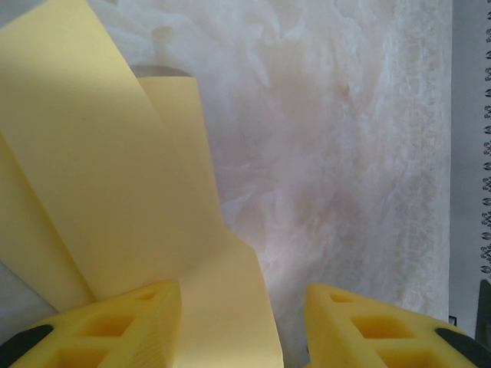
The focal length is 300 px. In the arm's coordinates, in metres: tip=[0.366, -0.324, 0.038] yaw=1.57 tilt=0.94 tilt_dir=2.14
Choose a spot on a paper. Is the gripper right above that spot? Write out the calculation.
Paper: at (115, 176)
Where the gripper would land: (208, 285)
Gap right in the picture ≈ -0.032 m
Gap up in the picture ≈ 0.037 m
Picture right, in the arm's axes = (cos(yaw), sin(yaw)) = (cos(1.57), sin(1.57)) = (0.001, 1.000)
Picture up, in the arm's axes = (-sin(yaw), cos(yaw)) = (-1.000, 0.001)
Move = gap right × picture right + gap up × picture up = -0.032 × (0.001, 1.000) + 0.037 × (-1.000, 0.001) = (-0.037, -0.032) m
Target = tip + move = (0.366, -0.324) + (-0.037, -0.032) = (0.329, -0.356) m
Length of the move = √((-0.037)² + (-0.032)²) = 0.049 m
Lined up (within 0.02 m)? 0.049 ≥ 0.02, so no
